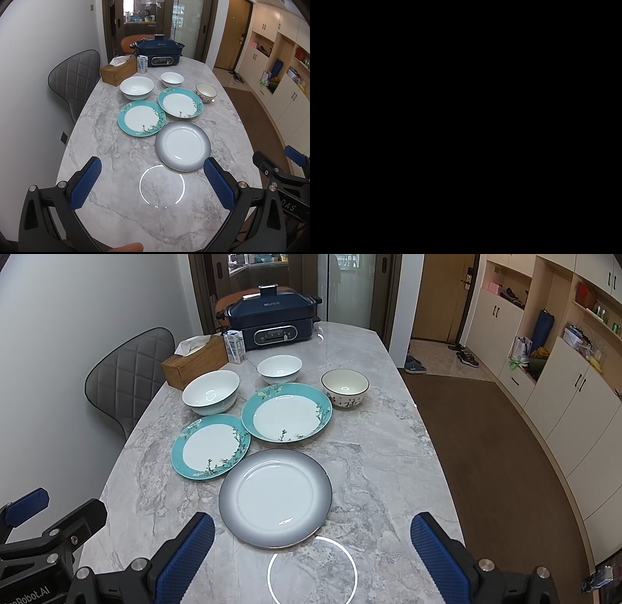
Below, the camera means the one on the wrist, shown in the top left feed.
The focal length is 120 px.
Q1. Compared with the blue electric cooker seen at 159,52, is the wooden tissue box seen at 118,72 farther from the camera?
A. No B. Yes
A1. A

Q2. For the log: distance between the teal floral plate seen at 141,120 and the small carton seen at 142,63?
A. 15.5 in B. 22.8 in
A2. A

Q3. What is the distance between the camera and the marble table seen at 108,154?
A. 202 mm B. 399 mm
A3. B

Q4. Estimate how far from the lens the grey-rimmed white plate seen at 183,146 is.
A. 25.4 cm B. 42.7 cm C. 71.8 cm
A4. B

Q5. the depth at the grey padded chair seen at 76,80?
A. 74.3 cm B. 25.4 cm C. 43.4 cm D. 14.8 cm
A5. A

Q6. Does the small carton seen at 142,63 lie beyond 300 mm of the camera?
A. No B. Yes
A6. B

